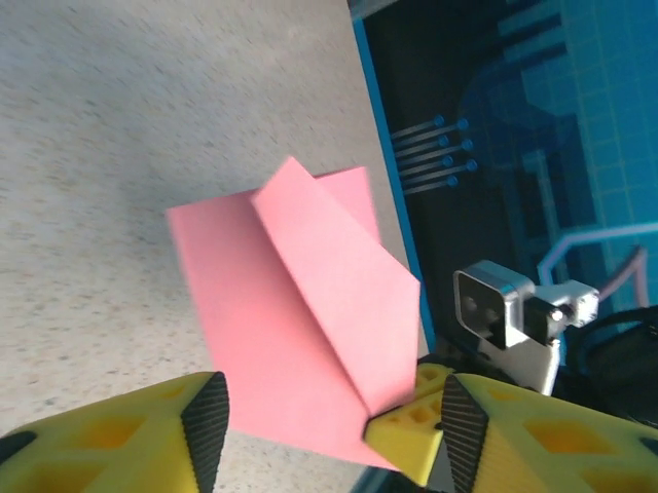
how much distance between gripper fingers and the pink paper at (295, 397)
A rough figure will do. Reply in plain English.
Answer:
Right now, the pink paper at (295, 397) is 11 cm from the gripper tips.
